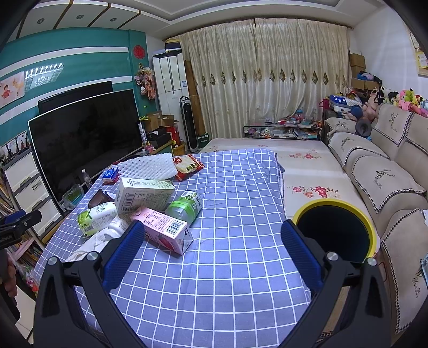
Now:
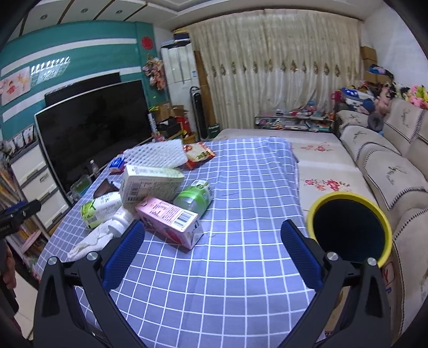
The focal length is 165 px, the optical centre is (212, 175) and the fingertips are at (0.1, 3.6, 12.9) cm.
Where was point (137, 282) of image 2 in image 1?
[133, 286]
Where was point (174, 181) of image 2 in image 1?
[165, 192]
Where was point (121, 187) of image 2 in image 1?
[116, 198]
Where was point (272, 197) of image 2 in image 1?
[257, 206]
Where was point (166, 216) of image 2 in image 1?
[158, 225]
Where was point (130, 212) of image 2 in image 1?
[125, 221]
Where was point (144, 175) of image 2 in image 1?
[138, 187]
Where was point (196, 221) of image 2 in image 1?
[186, 229]
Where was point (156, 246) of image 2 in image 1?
[150, 252]
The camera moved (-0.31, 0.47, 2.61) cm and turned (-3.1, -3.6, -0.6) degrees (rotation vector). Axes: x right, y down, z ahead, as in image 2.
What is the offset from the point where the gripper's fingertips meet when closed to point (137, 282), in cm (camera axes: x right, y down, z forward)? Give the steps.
Same point in image 1: (133, 286)
Lens distortion: too large to triangulate
Depth by eye ≈ 18.8 cm
Right of the camera ≈ -11.1 cm
Down from the camera ≈ 15.9 cm
Offset = (right, down, depth) - fingertips = (-11.1, 15.9, 18.8) - (0.1, 3.6, 12.9) = (-11.2, 12.3, 5.9) cm
Between the fingers? no
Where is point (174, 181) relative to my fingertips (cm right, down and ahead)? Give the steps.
Same point in image 1: (165, 192)
Lens distortion: small
Corrected for the turn = (165, 192) rotated by (3.1, 3.6, 0.6) degrees = (176, 182)
Parallax in x = 176 - 174 = 2 px, too small to triangulate
Depth by eye ≈ 31.1 cm
Right of the camera ≈ -7.3 cm
Down from the camera ≈ 1.0 cm
Offset = (right, down, depth) - fingertips = (-7.3, 1.0, 31.1) - (0.1, 3.6, 12.9) = (-7.4, -2.6, 18.2) cm
Between the fingers? no
